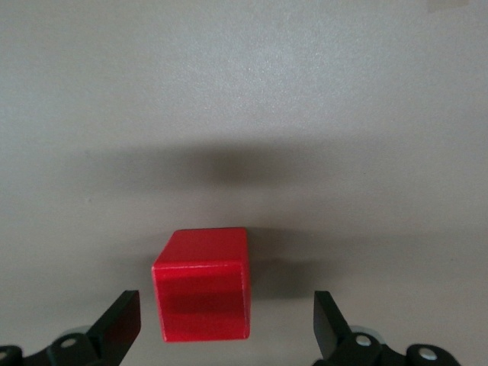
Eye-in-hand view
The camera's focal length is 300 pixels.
| claw alignment to the red block at column 202, row 284 | 0.5 inches to the left; 0.6 inches up |
